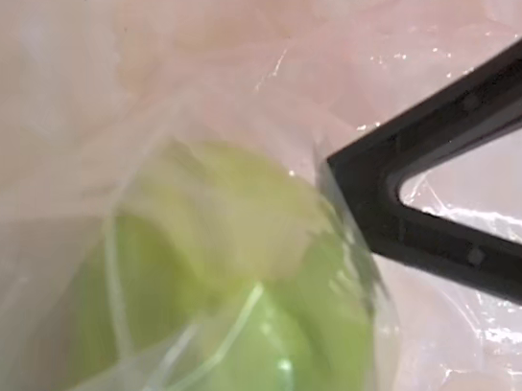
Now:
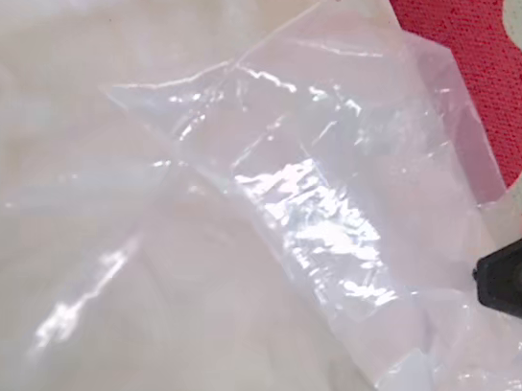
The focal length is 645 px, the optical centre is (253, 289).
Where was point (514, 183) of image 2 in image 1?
out of view
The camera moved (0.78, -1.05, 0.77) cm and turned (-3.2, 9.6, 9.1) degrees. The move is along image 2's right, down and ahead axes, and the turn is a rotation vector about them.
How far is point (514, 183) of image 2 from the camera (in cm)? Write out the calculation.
Match in image 1: out of view, so can't triangulate
Estimated depth ≈ 44.6 cm
